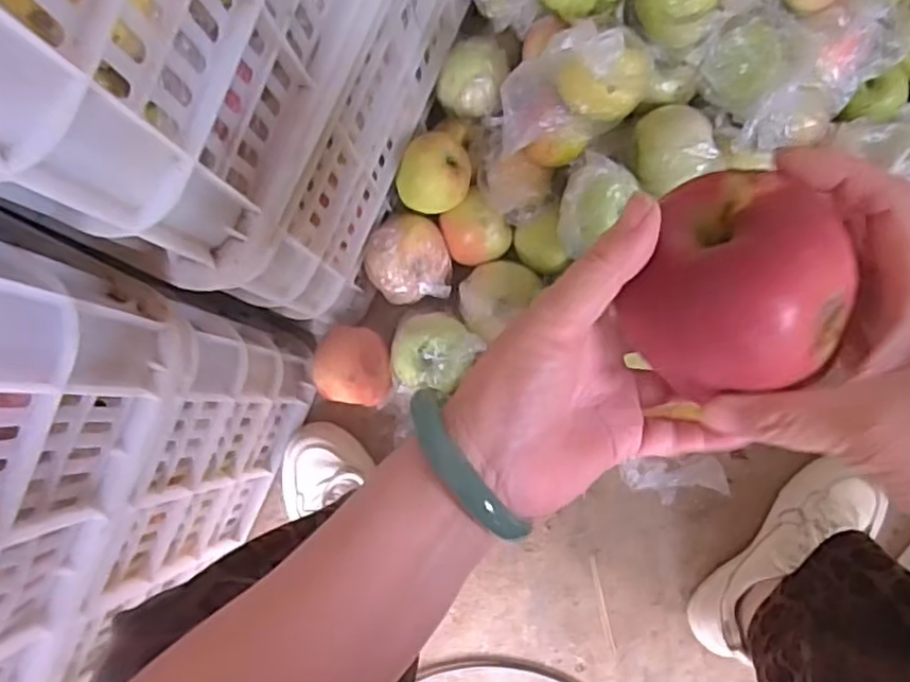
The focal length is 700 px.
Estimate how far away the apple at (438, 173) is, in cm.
63.7
